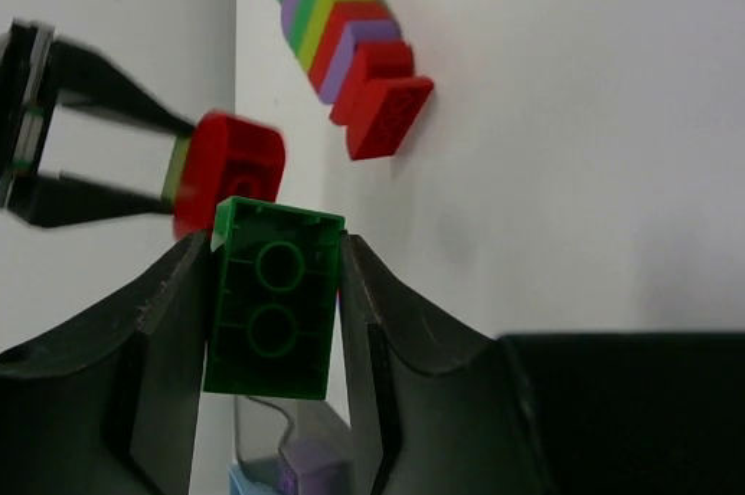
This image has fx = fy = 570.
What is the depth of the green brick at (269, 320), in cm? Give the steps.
Real size ~ 4.4 cm
Edges: (262, 395), (280, 206)
Apparent size = sqrt((280 - 262)**2 + (395 - 206)**2) = 190 px
Distance = focal length * real size / apparent size = 570 * 4.4 / 190 = 13.2 cm
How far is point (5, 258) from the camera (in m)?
0.701
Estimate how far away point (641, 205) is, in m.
0.202
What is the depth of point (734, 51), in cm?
17.1
